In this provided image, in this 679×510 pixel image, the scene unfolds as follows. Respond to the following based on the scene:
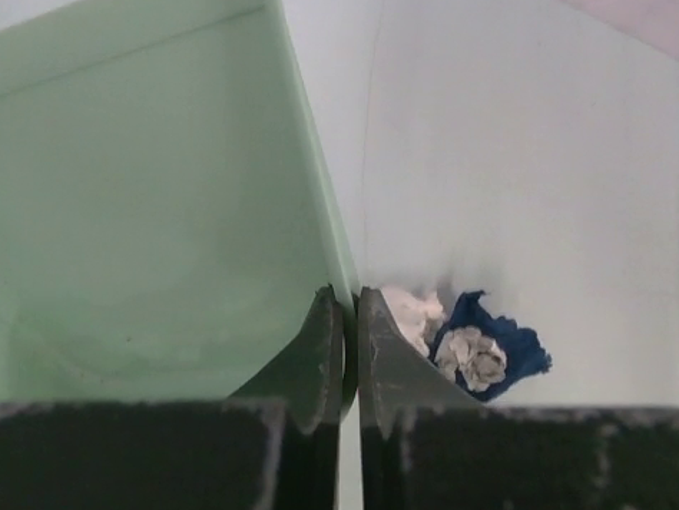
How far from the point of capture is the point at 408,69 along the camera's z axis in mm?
494

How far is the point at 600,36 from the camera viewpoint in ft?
1.980

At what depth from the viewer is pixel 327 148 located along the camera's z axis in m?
0.453

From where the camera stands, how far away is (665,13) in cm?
57.7

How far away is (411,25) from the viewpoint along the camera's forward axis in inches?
19.70

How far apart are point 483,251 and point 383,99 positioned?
0.533ft

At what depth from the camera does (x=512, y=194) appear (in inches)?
20.62

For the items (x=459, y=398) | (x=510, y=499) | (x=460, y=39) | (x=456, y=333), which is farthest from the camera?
(x=460, y=39)

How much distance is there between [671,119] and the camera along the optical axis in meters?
0.636

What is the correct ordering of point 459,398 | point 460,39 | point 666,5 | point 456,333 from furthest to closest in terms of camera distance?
1. point 666,5
2. point 460,39
3. point 456,333
4. point 459,398

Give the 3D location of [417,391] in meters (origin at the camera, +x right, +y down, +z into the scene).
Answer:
(0.012, 0.020, 0.084)

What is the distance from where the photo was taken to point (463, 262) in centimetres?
49.2

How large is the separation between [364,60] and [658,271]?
39.2cm

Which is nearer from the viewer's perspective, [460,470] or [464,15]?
[460,470]

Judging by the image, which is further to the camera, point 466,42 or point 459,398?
point 466,42

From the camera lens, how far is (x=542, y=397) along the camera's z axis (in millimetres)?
509

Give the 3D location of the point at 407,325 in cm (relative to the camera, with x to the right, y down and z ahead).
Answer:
(5.3, 5.5, 43.9)

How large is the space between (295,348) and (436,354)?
0.351 m

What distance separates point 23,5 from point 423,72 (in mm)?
316

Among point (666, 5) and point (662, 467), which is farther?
point (666, 5)

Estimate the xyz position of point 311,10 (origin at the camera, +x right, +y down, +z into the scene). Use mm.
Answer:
(-24, -206, 461)

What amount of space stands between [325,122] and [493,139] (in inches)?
6.77

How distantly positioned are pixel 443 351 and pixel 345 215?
0.432 feet
